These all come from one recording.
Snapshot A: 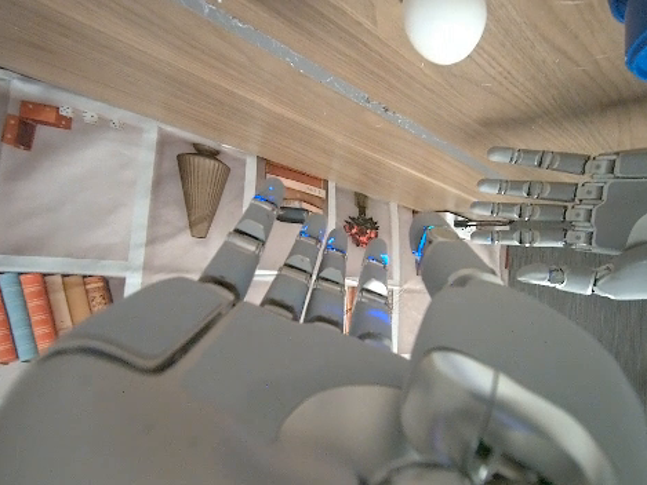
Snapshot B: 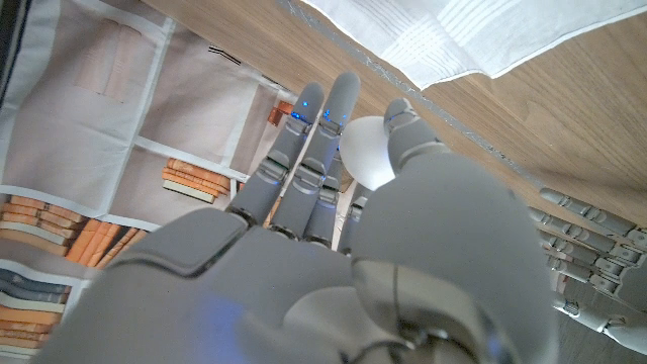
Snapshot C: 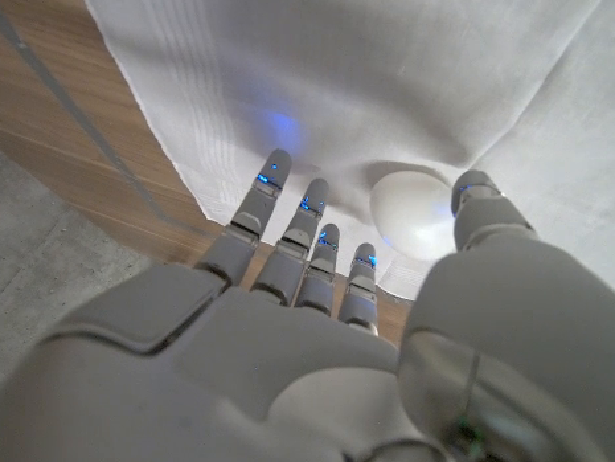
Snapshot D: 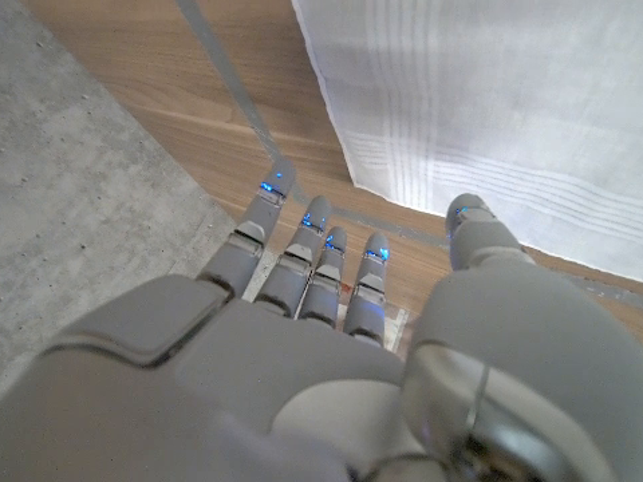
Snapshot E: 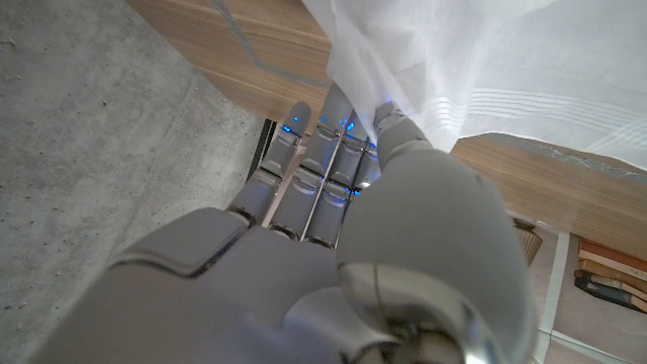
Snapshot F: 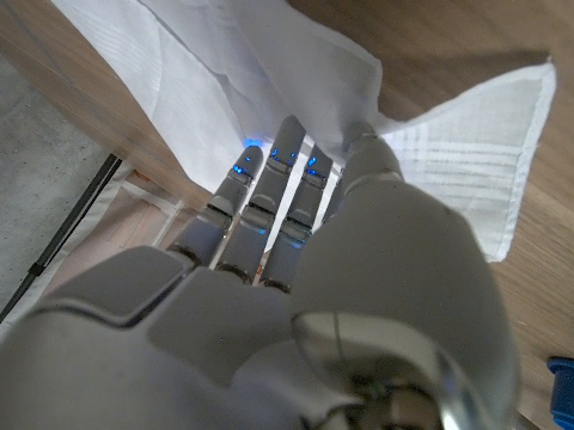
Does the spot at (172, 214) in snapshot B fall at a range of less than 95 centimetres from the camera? yes
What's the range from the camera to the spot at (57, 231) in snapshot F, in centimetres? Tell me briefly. Estimated at 66.6 centimetres.
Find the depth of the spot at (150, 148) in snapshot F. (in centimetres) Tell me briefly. Maybe 32.5 centimetres.
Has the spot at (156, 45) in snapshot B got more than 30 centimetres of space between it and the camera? yes
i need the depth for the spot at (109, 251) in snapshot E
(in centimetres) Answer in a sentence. The camera is 43.2 centimetres from the spot at (109, 251) in snapshot E.
